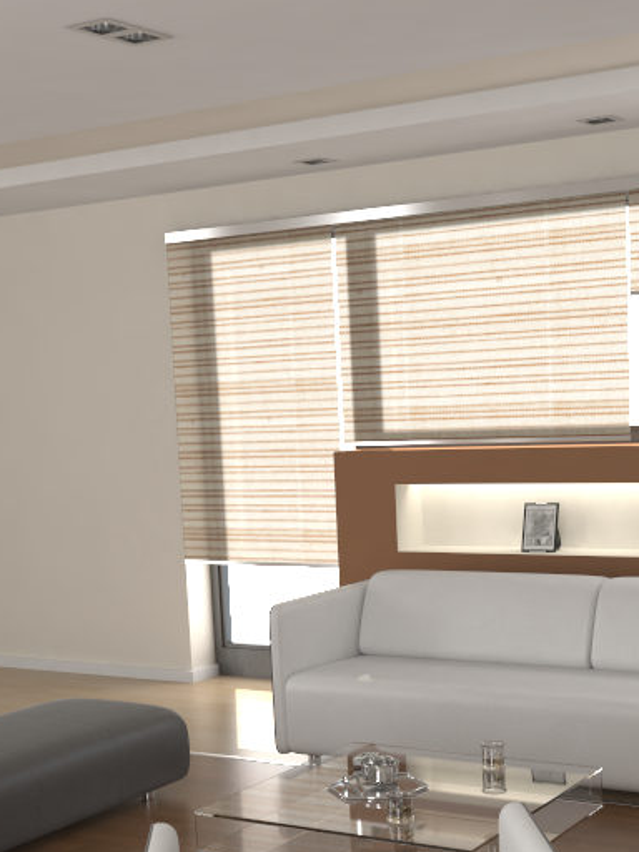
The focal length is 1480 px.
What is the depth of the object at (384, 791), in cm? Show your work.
Edge pixels: (328, 789), (427, 788)
Actual span: about 29.8 cm
Span in pixels = sqrt((427 - 328)^2 + (789 - 788)^2) = 99 px
Depth = focal length * actual span / span in pixels = 1480 * 29.8 / 99 = 445.5 cm
